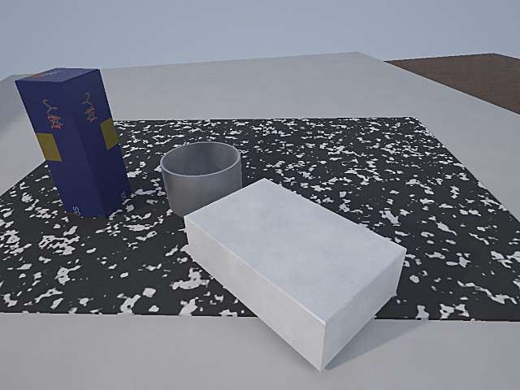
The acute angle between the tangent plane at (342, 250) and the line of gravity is 90 degrees.
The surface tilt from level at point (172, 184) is 89 degrees.
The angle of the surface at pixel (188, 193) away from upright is 1 degree.
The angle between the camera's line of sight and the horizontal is 32 degrees.
